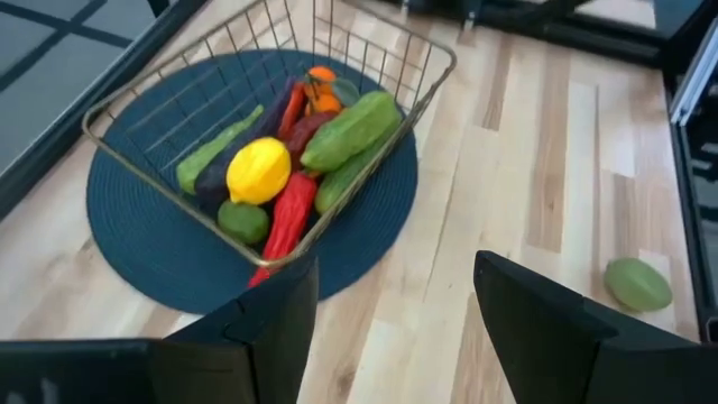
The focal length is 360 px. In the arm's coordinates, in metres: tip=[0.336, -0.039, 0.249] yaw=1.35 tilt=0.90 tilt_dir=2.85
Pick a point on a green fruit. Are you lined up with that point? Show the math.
Green fruit: at (640, 287)
Where the gripper would land, going straight down: (350, 374)
Error right in the picture ≈ 0.279 m
Error up in the picture ≈ 0.073 m
Picture right, in the arm's axes = (cos(yaw), sin(yaw)) = (cos(1.35), sin(1.35)) = (0.219, 0.976)
Picture up, in the arm's axes = (-sin(yaw), cos(yaw)) = (-0.976, 0.219)
Move = error right * picture right + error up * picture up = 0.279 * (0.219, 0.976) + 0.073 * (-0.976, 0.219) = (-0.010, 0.288) m
Goal = tip + move = (0.336, -0.039) + (-0.010, 0.288) = (0.326, 0.249) m
Distance to move = sqrt((-0.010)^2 + 0.288^2) = 0.288 m
Lined up (within 0.02 m)? 0.288 >= 0.02, so no
